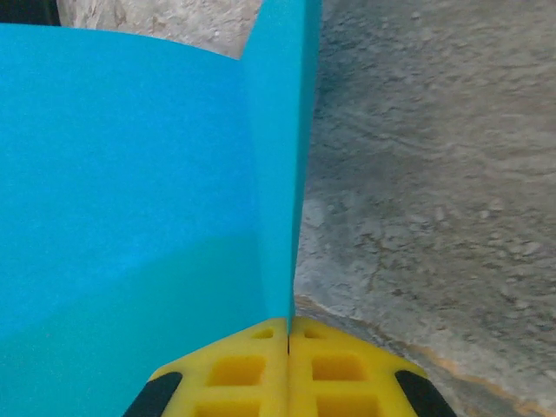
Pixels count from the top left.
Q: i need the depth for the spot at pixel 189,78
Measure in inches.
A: Approx. 5.6 inches
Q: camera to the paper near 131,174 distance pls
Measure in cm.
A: Approx. 15.1 centimetres
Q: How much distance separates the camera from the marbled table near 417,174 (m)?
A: Approx. 0.096 metres
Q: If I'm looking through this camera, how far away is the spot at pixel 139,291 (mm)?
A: Approx. 150 millimetres
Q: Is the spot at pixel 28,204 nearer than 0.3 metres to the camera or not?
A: Yep
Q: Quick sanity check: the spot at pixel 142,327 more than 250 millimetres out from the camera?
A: Nope
